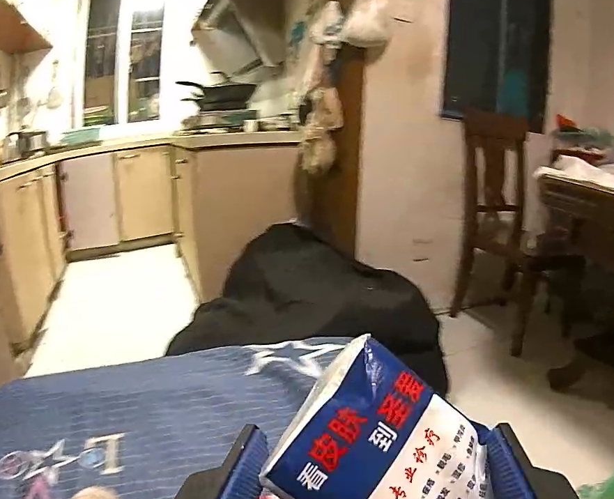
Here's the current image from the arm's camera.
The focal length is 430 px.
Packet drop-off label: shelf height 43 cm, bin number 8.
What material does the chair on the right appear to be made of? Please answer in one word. Wood
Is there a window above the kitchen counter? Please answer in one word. Yes
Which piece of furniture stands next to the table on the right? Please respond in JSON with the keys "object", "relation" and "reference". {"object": "chair", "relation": "next to", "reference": "table"}
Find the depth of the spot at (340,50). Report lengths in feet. The depth of the spot at (340,50) is 4.8 ft.
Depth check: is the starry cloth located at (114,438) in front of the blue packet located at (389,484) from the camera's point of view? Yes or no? No
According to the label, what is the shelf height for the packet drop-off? The shelf height for the packet drop-off is 43 cm.
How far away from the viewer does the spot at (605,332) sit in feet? In camera coordinates, the spot at (605,332) has a depth of 4.0 ft.
